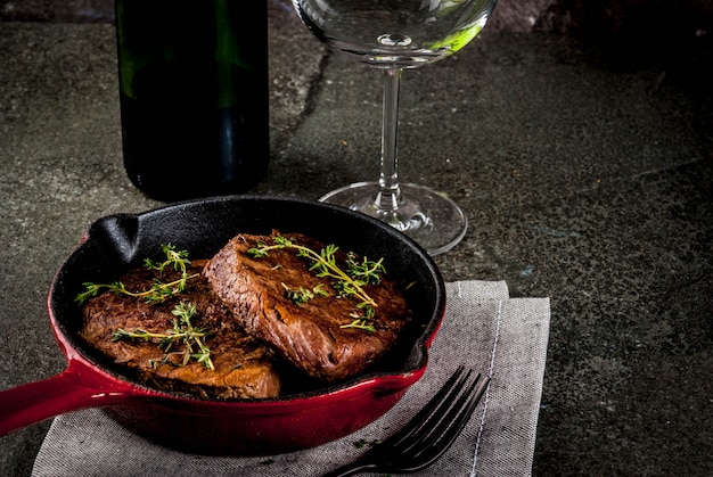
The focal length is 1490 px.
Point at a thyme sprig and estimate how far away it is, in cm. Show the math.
Position in the image: (337, 274)
Edges: (261, 241), (377, 305)
Size in pixels = sqrt((377 - 261)^2 + (305 - 241)^2) = 132 px
Physical size: about 5.7 cm
Distance from the camera = focal length * physical size / size in pixels = 1490 * 5.7 / 132 = 64.3 cm
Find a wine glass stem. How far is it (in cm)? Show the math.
Position in the image: (390, 144)
Edges: (387, 210), (392, 68)
Size in pixels = sqrt((392 - 387)^2 + (210 - 68)^2) = 142 px
Physical size: about 7.3 cm
Distance from the camera = focal length * physical size / size in pixels = 1490 * 7.3 / 142 = 76.6 cm
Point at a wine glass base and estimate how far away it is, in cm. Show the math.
Position in the image: (409, 213)
Edges: (333, 190), (465, 230)
Size in pixels = sqrt((465 - 333)^2 + (230 - 190)^2) = 138 px
Physical size: about 7.3 cm
Distance from the camera = focal length * physical size / size in pixels = 1490 * 7.3 / 138 = 78.8 cm
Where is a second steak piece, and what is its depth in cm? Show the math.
Position in the image: (306, 319)
Edges: (209, 262), (388, 348)
Size in pixels = sqrt((388 - 209)^2 + (348 - 262)^2) = 199 px
Physical size: about 8.0 cm
Distance from the camera = focal length * physical size / size in pixels = 1490 * 8.0 / 199 = 59.9 cm
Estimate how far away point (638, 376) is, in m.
0.663
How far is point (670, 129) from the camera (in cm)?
89.1
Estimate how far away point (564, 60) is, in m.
0.988
